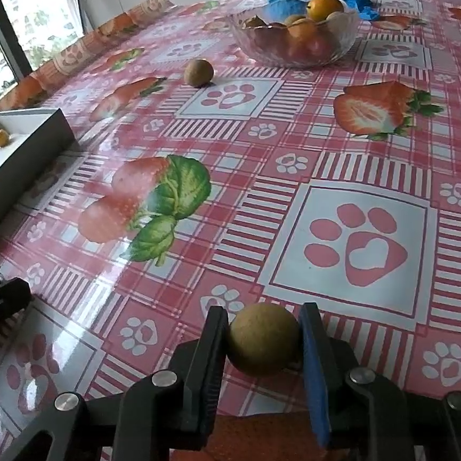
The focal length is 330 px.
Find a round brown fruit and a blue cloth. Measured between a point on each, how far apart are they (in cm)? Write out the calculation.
Round brown fruit: pixel (264, 337), depth ≈ 10.2 cm
Blue cloth: pixel (291, 1), depth ≈ 29.7 cm
Gap across the image ≈ 29.5 cm
Depth gap = 29.7 - 10.2 = 19.5 cm
Distance = √(gap across the image² + depth gap²) = √(29.5² + 19.5²) = 35.4 cm
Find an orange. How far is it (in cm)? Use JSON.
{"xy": [321, 6], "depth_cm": 26.2}
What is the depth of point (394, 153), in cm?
18.3
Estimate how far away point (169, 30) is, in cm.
46.7
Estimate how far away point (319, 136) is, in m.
0.205
